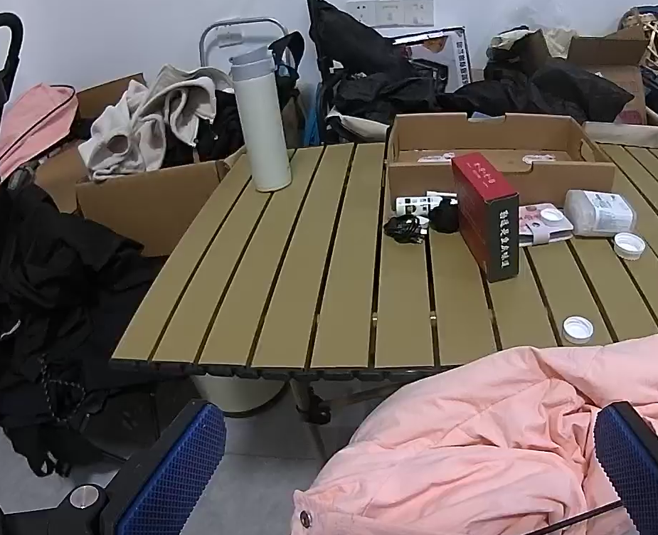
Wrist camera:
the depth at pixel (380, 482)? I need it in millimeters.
272 millimeters.
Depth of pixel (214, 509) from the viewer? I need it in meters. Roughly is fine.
0.79 meters.
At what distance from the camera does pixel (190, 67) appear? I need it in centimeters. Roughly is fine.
127 centimeters.
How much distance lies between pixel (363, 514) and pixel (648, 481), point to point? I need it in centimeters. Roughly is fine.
23 centimeters.
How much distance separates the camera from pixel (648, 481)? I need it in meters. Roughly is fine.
0.06 meters.
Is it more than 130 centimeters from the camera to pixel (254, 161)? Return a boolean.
False
